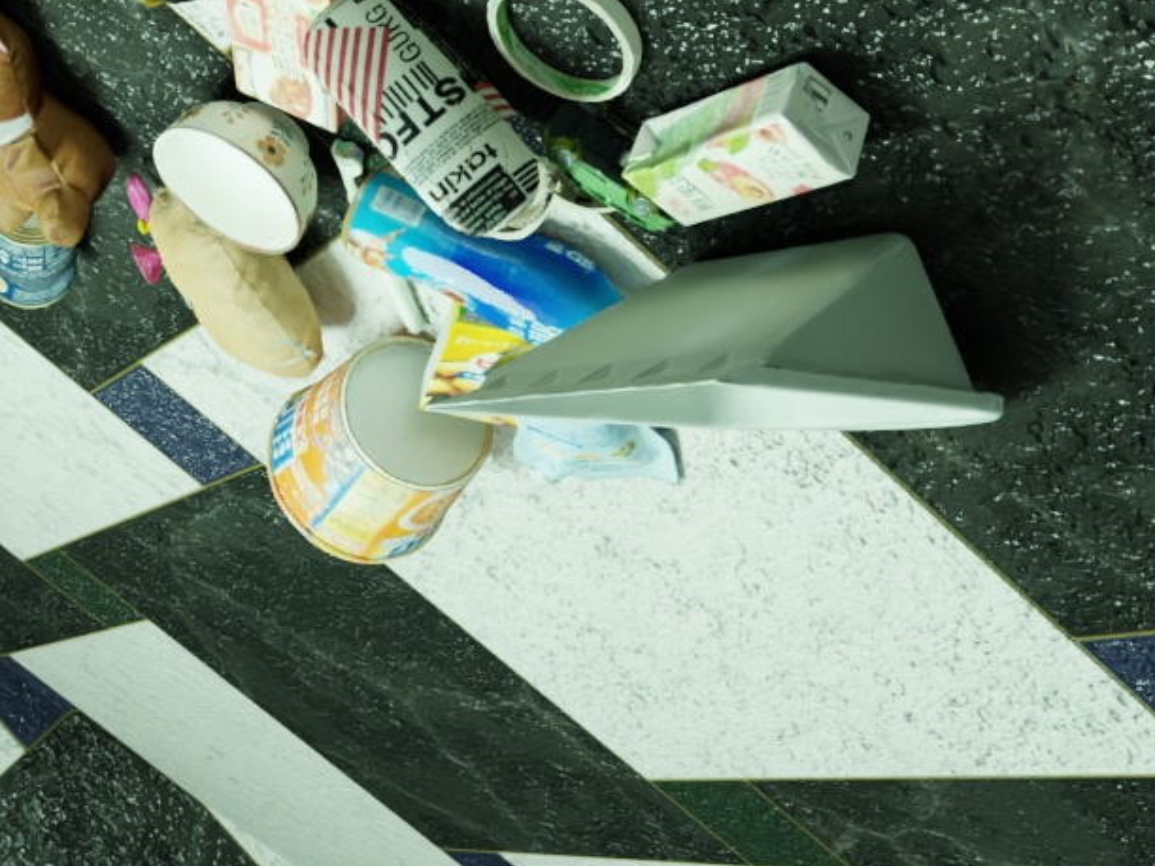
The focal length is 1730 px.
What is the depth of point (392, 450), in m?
1.207
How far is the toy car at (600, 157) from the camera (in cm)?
95.7
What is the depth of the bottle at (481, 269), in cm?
107.8
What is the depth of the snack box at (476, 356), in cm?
116.9
